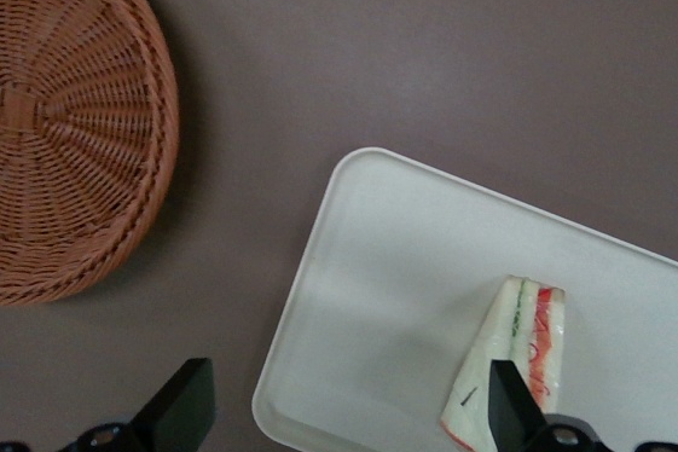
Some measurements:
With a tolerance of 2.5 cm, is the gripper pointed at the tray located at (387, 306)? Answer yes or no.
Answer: no
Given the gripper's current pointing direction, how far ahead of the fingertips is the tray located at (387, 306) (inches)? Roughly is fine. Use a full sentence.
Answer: Measured along the approach axis, the fingertips are short of the tray located at (387, 306) by 9 in.
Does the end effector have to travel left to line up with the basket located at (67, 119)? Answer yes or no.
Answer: yes
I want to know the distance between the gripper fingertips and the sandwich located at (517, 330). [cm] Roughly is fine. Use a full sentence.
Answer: The distance from the fingertips to the sandwich located at (517, 330) is 22 cm.
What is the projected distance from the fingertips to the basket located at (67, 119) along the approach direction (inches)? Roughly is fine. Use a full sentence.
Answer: Moving straight along its axis, the tool tip reaches the level of the basket located at (67, 119) after 9 in.
